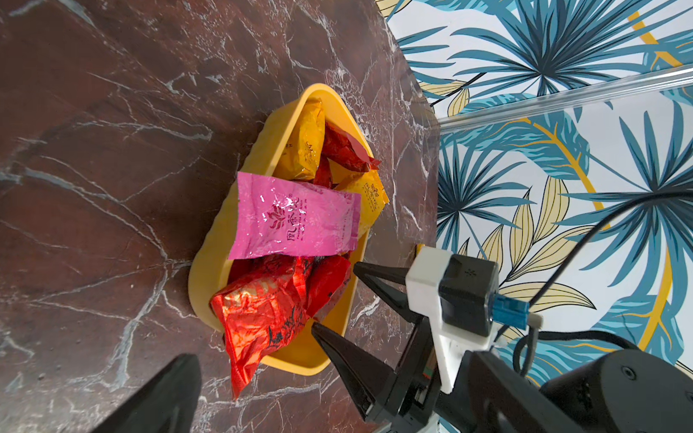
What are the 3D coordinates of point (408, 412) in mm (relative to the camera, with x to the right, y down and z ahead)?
(39, 118, 192)

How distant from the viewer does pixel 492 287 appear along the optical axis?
160 mm

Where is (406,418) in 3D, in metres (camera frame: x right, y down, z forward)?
(0.039, 0.124, 0.195)

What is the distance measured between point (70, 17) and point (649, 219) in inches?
38.62

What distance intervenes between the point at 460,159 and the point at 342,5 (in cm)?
61.9

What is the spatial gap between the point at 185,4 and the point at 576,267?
0.880 m

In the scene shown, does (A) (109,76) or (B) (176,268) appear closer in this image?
(A) (109,76)

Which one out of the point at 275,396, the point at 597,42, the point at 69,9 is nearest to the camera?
the point at 69,9

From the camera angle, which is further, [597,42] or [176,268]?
[597,42]

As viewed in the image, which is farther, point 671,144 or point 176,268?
point 671,144

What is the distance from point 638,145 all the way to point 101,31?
1.001 m

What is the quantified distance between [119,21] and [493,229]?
0.867 meters

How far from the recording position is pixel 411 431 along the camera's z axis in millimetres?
204

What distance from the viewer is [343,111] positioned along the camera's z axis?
312 mm

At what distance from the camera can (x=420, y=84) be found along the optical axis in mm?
798

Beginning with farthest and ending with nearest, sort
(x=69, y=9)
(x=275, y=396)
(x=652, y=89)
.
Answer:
(x=652, y=89) > (x=275, y=396) > (x=69, y=9)

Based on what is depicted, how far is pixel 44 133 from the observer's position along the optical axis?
0.156 m

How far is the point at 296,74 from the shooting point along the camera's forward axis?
341 millimetres

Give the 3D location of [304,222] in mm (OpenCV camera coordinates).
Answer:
(-32, 4, 210)

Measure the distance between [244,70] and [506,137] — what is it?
0.819m

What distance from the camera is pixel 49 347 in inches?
6.29

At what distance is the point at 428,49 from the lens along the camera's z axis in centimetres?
68.0

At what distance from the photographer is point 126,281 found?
0.629 feet
